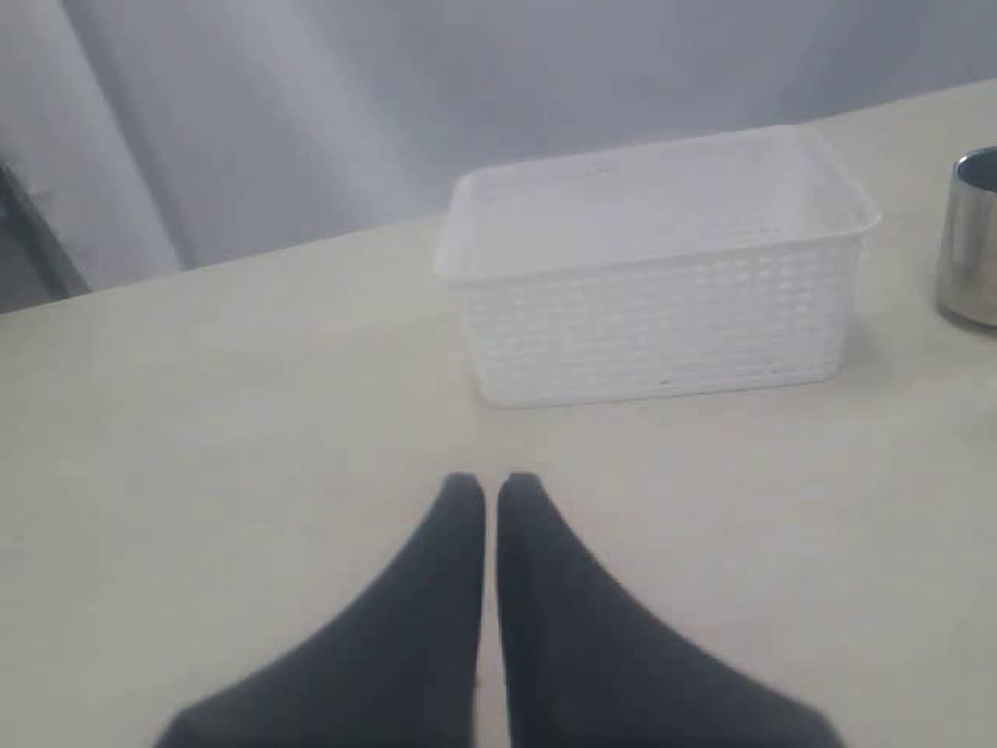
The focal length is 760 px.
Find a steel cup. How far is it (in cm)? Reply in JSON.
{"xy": [971, 237], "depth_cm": 39.0}
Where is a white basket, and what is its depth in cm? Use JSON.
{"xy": [653, 281], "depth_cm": 36.9}
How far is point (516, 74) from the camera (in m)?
0.745
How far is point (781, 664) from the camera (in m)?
0.280
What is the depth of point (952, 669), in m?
0.268
